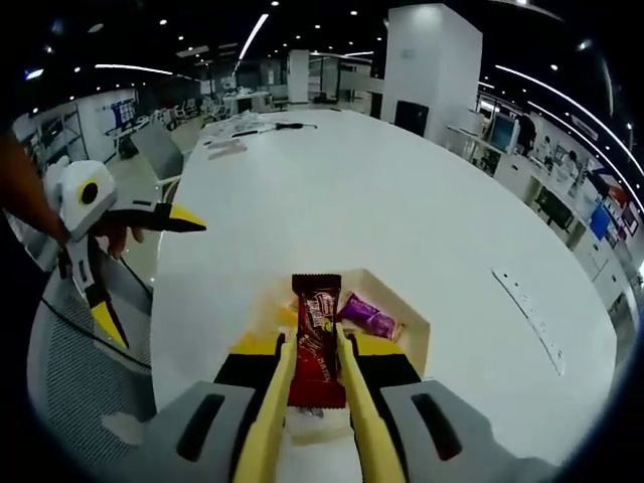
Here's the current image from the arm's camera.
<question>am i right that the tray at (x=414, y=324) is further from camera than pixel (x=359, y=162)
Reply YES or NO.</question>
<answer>NO.</answer>
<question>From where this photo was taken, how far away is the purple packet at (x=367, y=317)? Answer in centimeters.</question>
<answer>Approx. 23.2 centimeters.</answer>
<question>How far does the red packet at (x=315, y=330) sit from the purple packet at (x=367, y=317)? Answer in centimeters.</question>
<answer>Approx. 12.0 centimeters.</answer>
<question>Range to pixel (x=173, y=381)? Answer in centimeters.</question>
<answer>Approx. 17.0 centimeters.</answer>
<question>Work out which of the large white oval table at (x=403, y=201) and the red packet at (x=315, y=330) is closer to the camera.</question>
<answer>The red packet.</answer>
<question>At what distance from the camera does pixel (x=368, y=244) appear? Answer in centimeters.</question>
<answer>Approx. 36.0 centimeters.</answer>
